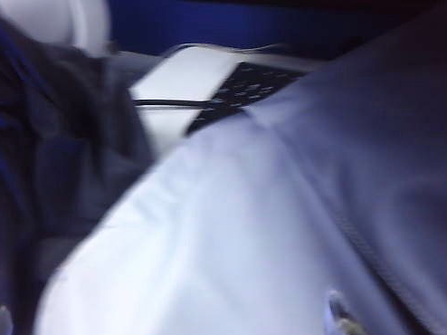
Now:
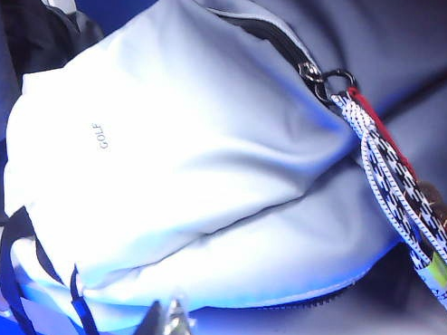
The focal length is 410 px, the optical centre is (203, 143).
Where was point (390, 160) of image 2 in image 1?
out of view
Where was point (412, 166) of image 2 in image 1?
out of view
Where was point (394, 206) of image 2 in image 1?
out of view
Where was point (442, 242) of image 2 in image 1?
out of view
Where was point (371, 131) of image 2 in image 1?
out of view
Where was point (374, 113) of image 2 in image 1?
out of view
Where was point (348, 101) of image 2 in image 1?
out of view
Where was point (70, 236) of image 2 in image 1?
out of view
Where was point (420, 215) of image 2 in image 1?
out of view
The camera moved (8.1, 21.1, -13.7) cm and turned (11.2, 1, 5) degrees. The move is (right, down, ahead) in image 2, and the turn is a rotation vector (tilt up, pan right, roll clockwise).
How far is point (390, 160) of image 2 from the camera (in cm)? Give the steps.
Same point in image 1: out of view, so can't triangulate
Depth by eye ≈ 21.4 cm
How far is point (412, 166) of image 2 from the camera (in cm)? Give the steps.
Same point in image 1: out of view, so can't triangulate
Depth by eye ≈ 22.0 cm
